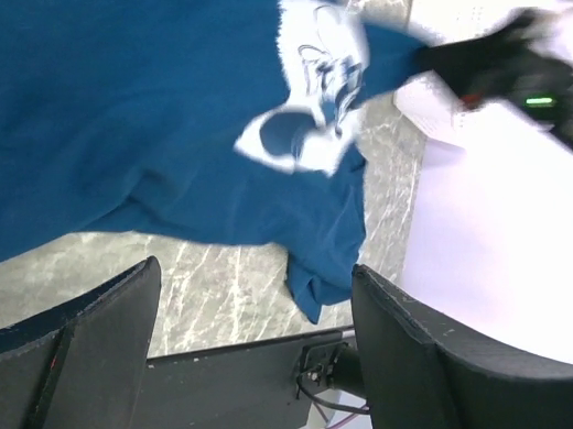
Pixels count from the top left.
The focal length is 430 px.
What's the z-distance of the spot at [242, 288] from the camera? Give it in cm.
43.8cm
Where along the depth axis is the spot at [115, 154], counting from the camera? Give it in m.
0.281m
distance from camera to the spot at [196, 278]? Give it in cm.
38.0cm
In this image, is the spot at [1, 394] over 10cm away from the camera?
no
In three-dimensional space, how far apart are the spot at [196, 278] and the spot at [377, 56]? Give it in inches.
12.1in
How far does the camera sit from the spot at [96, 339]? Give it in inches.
3.7in
